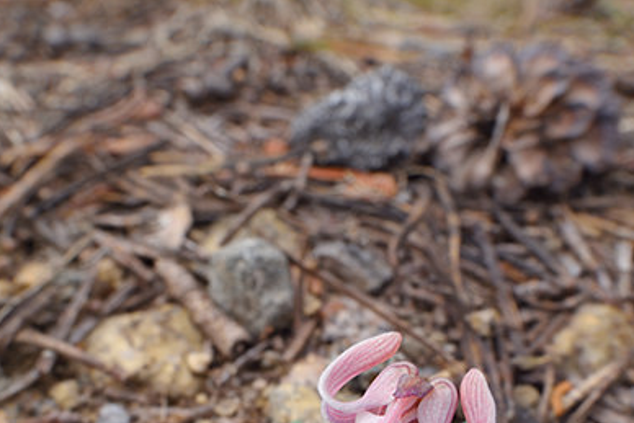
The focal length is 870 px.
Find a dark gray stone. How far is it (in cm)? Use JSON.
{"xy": [365, 121], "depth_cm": 27.4}
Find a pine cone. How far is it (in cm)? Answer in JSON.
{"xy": [525, 123], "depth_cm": 26.9}
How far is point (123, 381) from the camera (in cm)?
21.5
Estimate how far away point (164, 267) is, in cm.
24.1
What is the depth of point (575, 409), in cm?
21.0
